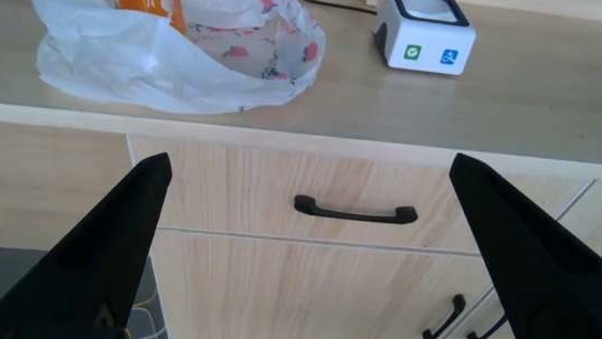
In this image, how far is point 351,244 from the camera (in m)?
0.426

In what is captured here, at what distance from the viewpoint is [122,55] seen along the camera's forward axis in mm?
244

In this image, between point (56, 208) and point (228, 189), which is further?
point (56, 208)

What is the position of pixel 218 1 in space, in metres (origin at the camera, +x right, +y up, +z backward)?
(-0.108, 0.219, -0.471)

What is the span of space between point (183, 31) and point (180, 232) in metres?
0.226

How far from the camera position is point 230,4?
0.471 m

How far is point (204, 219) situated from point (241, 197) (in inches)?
2.18

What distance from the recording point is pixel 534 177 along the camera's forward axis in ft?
1.192

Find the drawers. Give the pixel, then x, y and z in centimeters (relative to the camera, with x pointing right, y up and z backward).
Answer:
[265,272], at (-4.6, -13.3, -46.3)

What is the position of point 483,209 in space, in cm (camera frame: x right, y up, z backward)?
(5.5, -1.2, -11.0)

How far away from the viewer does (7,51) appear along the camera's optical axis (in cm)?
35.9

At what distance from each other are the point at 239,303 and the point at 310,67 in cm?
34.5

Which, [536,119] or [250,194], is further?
[536,119]

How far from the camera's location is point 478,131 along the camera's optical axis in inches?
14.61

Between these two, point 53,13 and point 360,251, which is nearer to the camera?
point 53,13

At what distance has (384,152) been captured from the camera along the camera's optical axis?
334 millimetres

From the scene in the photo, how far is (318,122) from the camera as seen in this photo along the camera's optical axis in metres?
0.338

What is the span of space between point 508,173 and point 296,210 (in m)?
0.210
